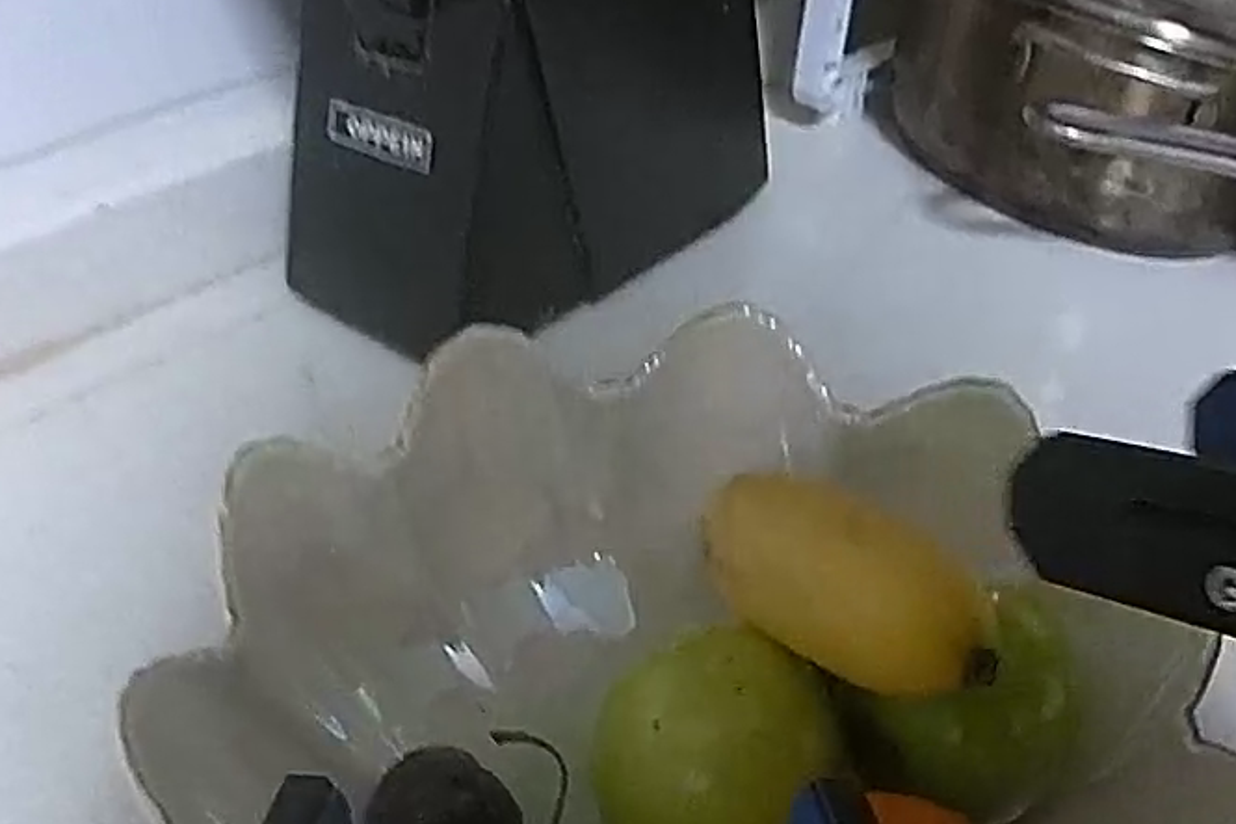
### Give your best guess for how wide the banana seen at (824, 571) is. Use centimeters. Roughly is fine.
3 centimetres

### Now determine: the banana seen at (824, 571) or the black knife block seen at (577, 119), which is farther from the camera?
the black knife block

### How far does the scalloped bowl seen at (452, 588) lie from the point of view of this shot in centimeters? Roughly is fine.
24 centimetres

